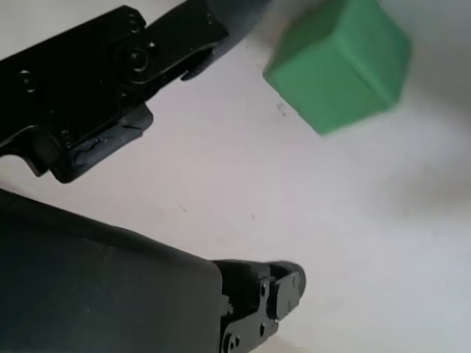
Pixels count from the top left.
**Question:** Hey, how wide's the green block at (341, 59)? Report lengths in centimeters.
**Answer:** ~6.4 cm.

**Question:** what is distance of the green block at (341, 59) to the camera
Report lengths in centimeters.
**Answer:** ~18.5 cm.

